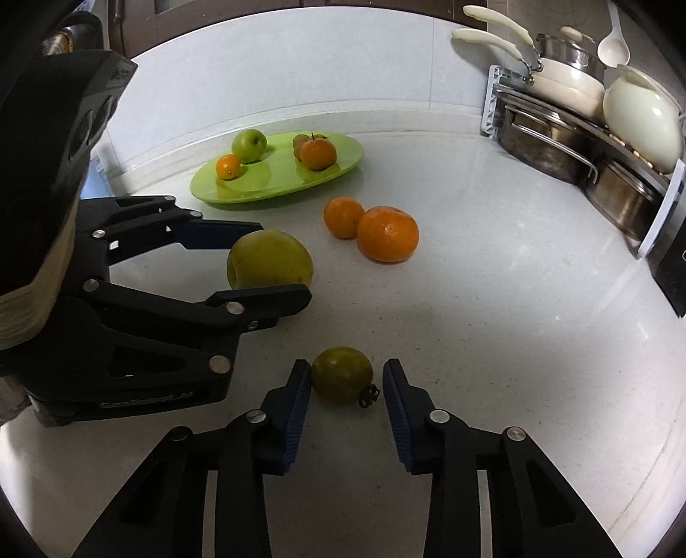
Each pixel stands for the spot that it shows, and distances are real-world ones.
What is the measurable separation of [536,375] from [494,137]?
527mm

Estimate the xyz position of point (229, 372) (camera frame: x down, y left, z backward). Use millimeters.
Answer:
(25, 37, -76)

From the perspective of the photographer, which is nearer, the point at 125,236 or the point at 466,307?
the point at 125,236

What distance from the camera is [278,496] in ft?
0.306

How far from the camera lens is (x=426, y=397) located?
89mm

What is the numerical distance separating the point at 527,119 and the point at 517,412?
448 mm

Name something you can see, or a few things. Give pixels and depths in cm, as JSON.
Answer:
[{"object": "small green fruit", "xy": [340, 376], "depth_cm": 10.8}]

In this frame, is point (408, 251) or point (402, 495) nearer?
point (402, 495)

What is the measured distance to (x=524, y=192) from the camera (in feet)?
0.895

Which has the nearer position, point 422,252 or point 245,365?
point 245,365

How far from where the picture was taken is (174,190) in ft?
1.014

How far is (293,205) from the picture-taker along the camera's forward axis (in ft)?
0.805

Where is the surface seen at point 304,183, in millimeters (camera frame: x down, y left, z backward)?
(-111, 43, -246)

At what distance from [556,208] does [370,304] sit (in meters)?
0.302

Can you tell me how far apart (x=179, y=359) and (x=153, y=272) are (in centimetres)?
18.4

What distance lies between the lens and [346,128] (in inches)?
15.45

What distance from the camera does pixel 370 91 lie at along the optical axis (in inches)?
14.12

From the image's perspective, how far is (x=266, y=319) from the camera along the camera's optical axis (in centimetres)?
11.2
